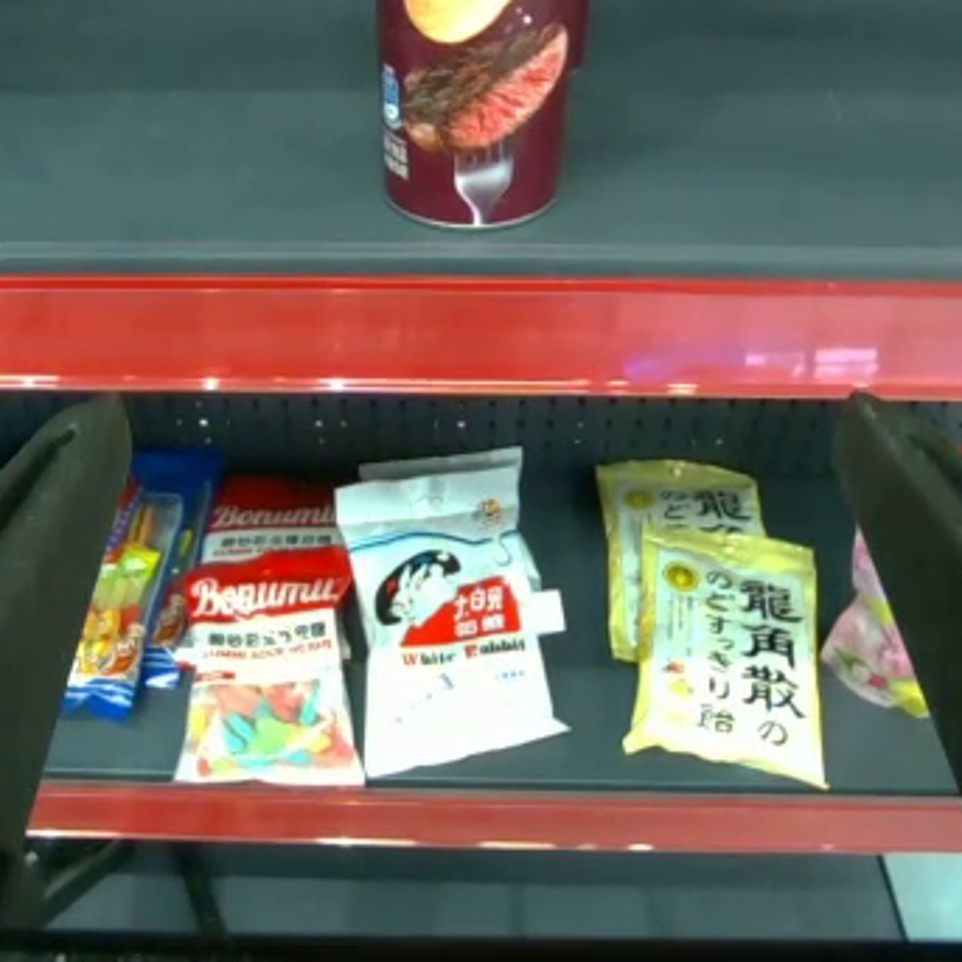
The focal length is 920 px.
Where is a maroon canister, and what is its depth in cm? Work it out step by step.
Position in the image: (481, 93)
Endpoints: (382, 91), (565, 91)
Span in the image = 565 - 382 = 183 px
Physical span ≈ 5.9 cm
Distance = focal length · physical span / span in the image = 920 · 5.9 / 183 = 29.7 cm
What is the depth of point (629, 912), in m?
0.918
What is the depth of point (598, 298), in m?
0.306
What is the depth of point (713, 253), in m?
0.310
